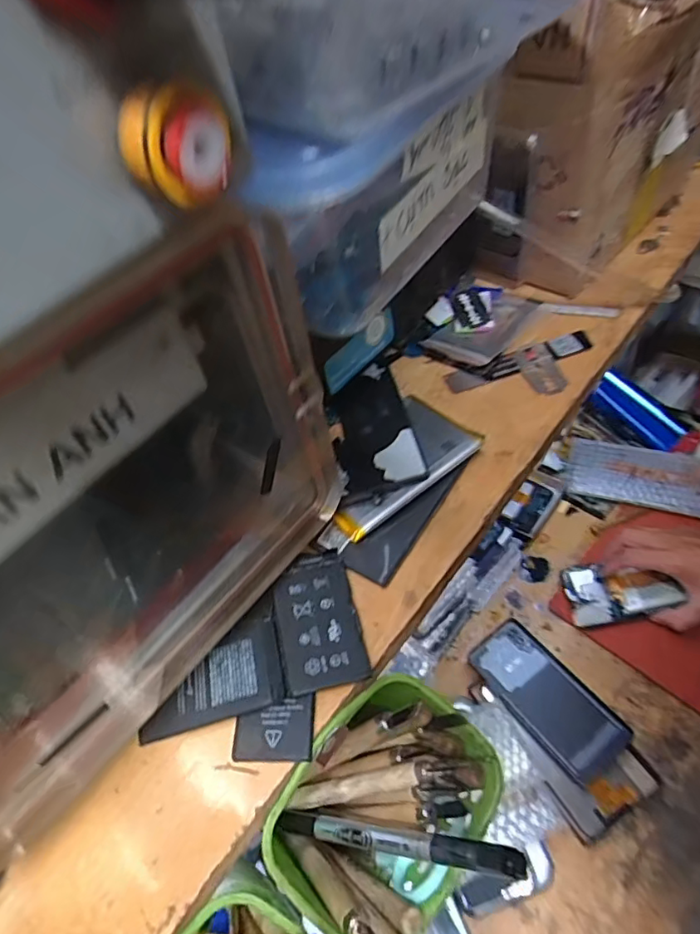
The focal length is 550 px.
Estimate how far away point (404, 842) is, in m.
0.25
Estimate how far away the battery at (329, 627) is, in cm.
26.2
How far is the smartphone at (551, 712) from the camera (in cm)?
58.6
